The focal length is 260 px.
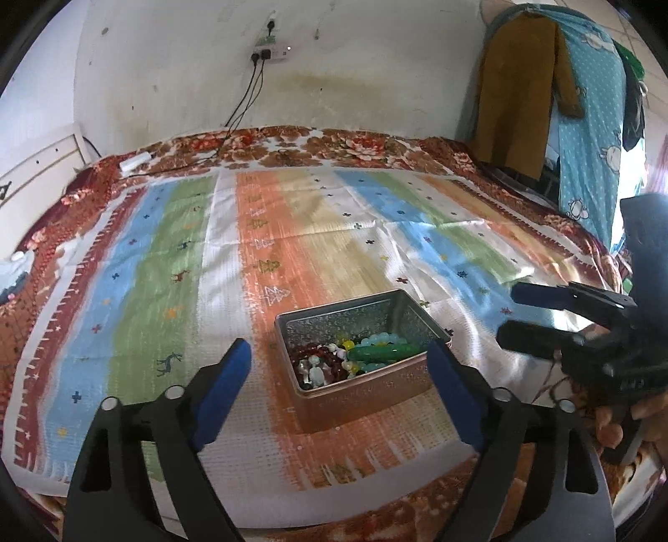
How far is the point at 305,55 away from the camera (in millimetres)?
807

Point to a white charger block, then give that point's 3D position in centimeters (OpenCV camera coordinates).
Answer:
(135, 161), at (-81.6, -45.6, 71.1)

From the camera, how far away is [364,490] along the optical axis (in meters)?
0.151

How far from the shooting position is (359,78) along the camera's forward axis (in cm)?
94.2

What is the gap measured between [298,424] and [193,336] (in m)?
0.157

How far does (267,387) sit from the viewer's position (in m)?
0.230

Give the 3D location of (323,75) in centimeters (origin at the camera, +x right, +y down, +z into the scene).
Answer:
(-6.8, -89.9, 89.6)

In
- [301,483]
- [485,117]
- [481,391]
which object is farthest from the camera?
[485,117]

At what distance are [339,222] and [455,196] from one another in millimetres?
543

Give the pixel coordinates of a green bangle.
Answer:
(384, 352)

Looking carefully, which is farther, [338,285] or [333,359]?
[338,285]

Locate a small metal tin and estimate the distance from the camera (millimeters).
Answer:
(368, 396), 192 millimeters

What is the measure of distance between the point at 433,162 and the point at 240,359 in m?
1.252

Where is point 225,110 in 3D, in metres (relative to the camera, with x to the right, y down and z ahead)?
(-0.489, -0.717, 0.865)

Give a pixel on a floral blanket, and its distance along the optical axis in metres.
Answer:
(334,146), 0.987 metres

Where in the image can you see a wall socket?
(276, 55)

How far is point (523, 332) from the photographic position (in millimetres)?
109

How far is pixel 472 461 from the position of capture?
16.5 centimetres

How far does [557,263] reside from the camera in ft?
1.691

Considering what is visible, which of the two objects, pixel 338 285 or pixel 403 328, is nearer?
pixel 403 328

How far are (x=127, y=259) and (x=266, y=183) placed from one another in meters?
0.428

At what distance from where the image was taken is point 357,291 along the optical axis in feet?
1.207

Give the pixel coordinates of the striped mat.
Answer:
[292,234]
